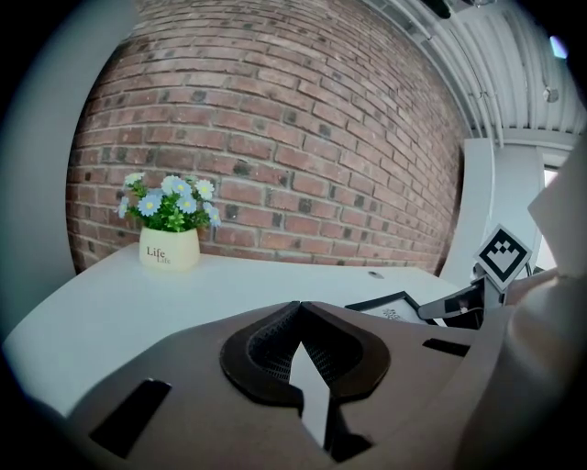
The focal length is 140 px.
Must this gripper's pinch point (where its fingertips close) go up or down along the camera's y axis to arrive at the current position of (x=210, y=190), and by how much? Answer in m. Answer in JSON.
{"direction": "up", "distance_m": 0.130}

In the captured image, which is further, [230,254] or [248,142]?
[230,254]

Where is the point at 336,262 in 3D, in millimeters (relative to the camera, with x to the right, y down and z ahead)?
(143, 99, 478)

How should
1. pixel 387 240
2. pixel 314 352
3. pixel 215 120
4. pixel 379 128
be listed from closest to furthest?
pixel 314 352
pixel 215 120
pixel 379 128
pixel 387 240

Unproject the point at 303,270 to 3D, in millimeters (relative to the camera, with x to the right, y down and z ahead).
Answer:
(20, 98, 368)

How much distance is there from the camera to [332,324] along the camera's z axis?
0.07 metres

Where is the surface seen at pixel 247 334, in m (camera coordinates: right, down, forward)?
(-0.025, 0.051, 0.060)

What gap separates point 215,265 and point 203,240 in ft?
0.32

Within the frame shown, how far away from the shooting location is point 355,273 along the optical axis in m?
0.42

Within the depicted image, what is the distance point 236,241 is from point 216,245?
0.05 m

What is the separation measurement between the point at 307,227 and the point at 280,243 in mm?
94

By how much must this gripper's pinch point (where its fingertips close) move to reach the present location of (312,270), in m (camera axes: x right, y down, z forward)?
(0.038, 0.048, 0.271)

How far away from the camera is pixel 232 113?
26.5 cm

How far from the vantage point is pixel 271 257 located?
398 mm

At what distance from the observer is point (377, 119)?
1.253 feet

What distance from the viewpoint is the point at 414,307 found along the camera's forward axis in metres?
0.19

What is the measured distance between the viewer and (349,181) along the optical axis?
414 millimetres

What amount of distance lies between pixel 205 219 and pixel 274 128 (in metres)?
0.28

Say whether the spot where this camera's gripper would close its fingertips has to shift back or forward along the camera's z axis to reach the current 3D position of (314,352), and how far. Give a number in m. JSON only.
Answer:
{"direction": "back", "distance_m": 0.026}

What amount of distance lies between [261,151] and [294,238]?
10.00 inches

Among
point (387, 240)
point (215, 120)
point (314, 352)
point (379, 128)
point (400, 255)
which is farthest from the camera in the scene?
point (400, 255)

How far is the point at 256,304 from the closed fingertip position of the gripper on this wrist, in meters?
0.14

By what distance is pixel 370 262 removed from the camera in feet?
1.76

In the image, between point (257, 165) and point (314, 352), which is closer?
point (314, 352)

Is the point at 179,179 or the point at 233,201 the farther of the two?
the point at 233,201

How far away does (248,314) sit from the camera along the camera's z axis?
0.271ft

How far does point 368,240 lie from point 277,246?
13.76 inches
